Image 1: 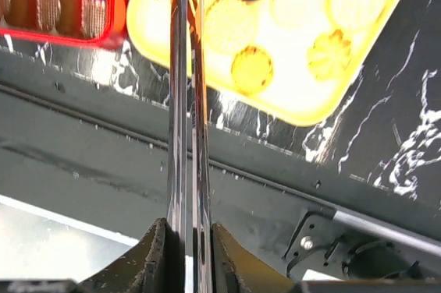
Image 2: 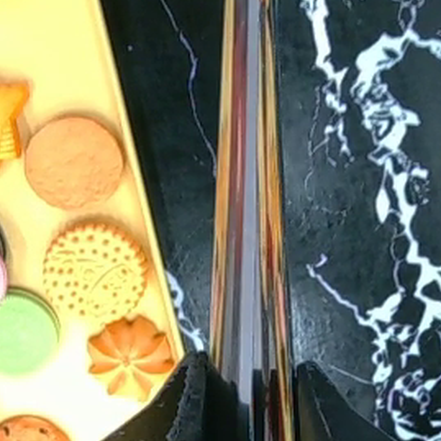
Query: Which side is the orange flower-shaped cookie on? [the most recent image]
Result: Left.
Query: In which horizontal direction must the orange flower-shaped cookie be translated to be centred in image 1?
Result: Left.
